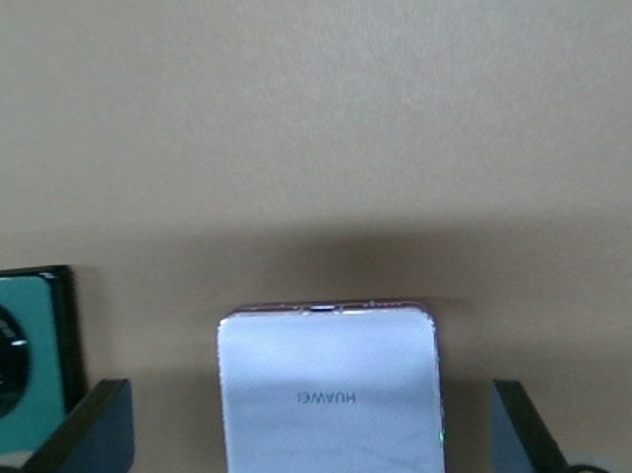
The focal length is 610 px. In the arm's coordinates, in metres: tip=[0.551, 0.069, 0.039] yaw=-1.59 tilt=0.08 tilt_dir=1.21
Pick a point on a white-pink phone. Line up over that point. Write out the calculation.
White-pink phone: pixel (330, 419)
Going straight down, the gripper lands at: (322, 362)
Gap right in the image ≈ 0.002 m
Gap up in the image ≈ -0.017 m
Image right, in the arm's axes = (cos(yaw), sin(yaw)) = (cos(-1.59), sin(-1.59)) = (-0.019, -1.000)
Image up, in the arm's axes = (-sin(yaw), cos(yaw)) = (1.000, -0.019)
Move = gap right · image right + gap up · image up = 0.002 · (-0.019, -1.000) + (-0.017) · (1.000, -0.019) = (-0.017, -0.002) m
Goal = tip + move = (0.551, 0.069) + (-0.017, -0.002) = (0.534, 0.067) m
Length of the move = √((-0.017)² + (-0.002)²) = 0.017 m
Lined up to begin with (within 0.02 m)? 0.017 < 0.02, so yes
